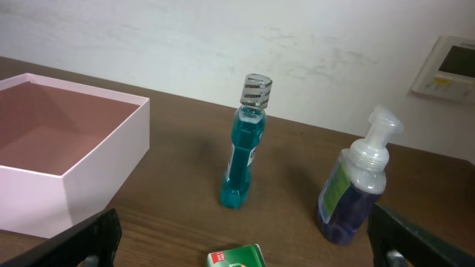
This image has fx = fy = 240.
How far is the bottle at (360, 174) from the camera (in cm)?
29.4
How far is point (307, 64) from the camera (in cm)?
55.8
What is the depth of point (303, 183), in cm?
40.1
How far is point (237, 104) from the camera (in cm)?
62.6
